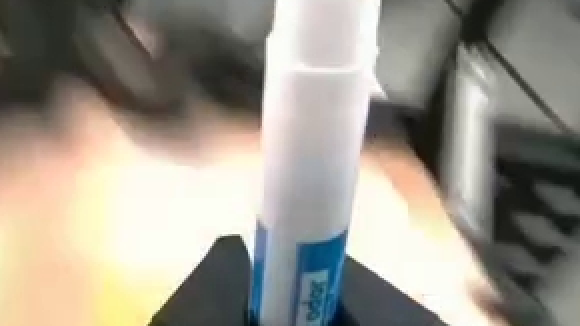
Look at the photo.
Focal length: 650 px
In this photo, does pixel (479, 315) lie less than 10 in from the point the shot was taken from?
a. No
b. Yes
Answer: a. No
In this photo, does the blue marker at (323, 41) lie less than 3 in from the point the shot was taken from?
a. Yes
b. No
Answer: a. Yes
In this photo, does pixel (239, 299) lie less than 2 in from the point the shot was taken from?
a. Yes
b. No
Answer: b. No
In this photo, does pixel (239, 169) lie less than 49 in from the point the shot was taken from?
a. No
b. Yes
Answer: b. Yes
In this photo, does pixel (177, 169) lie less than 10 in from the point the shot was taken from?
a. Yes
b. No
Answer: b. No
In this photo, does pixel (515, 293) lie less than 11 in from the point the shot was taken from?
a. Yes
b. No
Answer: b. No
